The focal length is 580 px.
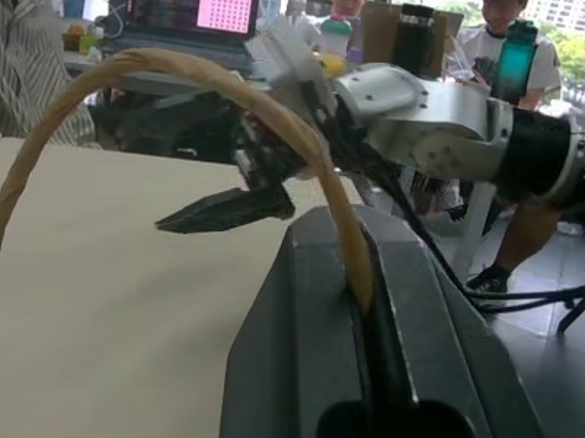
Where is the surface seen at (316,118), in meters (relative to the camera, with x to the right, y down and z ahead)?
(0.013, -0.058, 0.330)

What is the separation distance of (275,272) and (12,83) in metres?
0.90

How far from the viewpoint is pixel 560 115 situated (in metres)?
0.38

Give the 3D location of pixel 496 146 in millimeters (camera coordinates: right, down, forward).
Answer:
(126, -45, 360)

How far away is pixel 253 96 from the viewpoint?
0.07 metres

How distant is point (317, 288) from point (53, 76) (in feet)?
3.15

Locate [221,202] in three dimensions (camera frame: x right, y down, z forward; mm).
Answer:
(-44, -10, 353)

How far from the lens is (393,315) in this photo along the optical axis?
64mm

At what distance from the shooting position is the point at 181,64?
0.244 ft

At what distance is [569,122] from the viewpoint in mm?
370

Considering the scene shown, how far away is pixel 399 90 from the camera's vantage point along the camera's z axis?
0.35 m

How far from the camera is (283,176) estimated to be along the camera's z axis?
0.34m

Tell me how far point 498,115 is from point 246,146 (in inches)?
6.42

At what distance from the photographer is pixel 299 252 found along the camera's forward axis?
0.240 feet

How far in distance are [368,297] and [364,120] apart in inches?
11.15

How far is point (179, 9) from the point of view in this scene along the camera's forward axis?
3.938 ft
